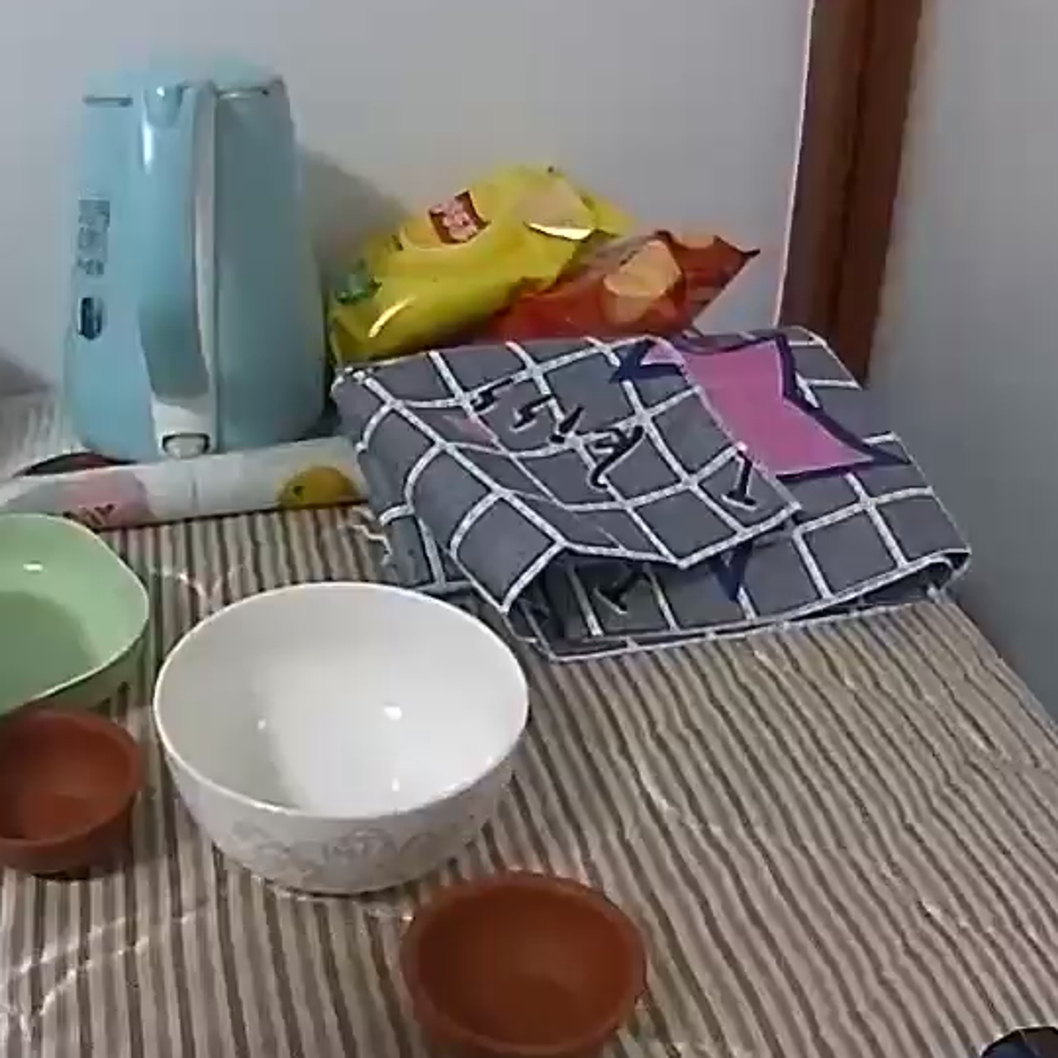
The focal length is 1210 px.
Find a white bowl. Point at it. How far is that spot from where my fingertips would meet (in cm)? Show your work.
Where the fingertips would meet: at (466, 1016), depth ≈ 12.9 cm
White bowl: at (337, 723), depth ≈ 43.2 cm
Forward = object depth - fingertip depth = 43.2 - 12.9 = 30.3 cm
Right of the fingertips ≈ -4.3 cm
Down from the fingertips ≈ -2.2 cm
Distance = sqrt(forward^2 + right^2 + down^2) = sqrt(30.3^2 + (-4.3)^2 + (-2.2)^2) = 30.7 cm
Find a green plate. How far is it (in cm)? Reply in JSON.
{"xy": [55, 600], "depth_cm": 51.8}
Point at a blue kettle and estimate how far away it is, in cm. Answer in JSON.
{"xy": [196, 290], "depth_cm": 51.1}
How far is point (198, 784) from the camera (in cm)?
35.1
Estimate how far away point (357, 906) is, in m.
0.393
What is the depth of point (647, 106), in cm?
71.1
